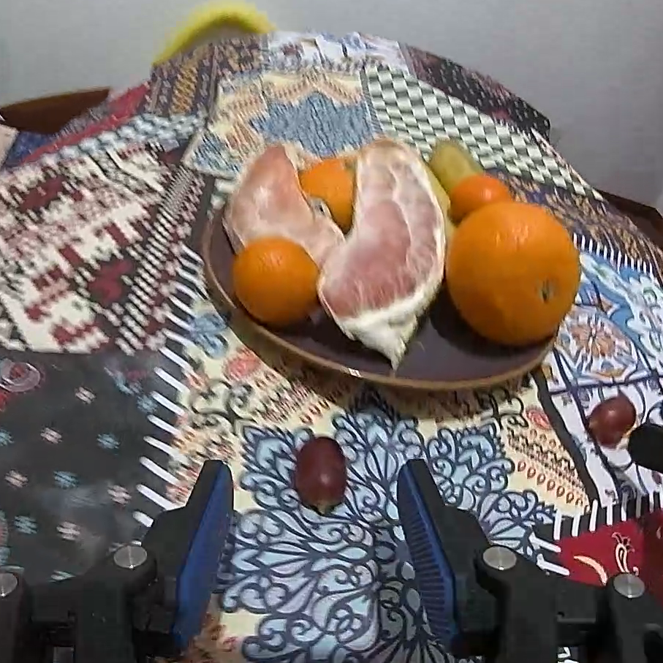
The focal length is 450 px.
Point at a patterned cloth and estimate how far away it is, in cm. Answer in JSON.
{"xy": [42, 304], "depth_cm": 17.7}
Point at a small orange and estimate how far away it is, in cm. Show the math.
Pixel: (273, 270)
Edges: (275, 237), (275, 326)
Size in pixels = 326 − 237 = 89 px
Physical size ≈ 3.5 cm
Distance = focal length × physical size / size in pixels = 450 × 3.5 / 89 = 17.7 cm
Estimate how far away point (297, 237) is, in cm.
20.0
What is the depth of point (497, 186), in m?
0.211
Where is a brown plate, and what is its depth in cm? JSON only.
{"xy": [448, 357], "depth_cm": 19.6}
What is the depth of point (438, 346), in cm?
20.3
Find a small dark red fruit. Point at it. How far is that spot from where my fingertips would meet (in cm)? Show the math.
Where the fingertips would meet: at (317, 475), depth ≈ 13.1 cm
Small dark red fruit: at (322, 475), depth ≈ 15.0 cm
Ahead = object depth − fingertip depth = 15.0 − 13.1 = 1.9 cm
Right of the fingertips ≈ 0.2 cm
Down from the fingertips ≈ 0.5 cm
Total distance = √(ahead² + right² + down²) = √(1.9² + 0.2² + 0.5²) = 2.0 cm
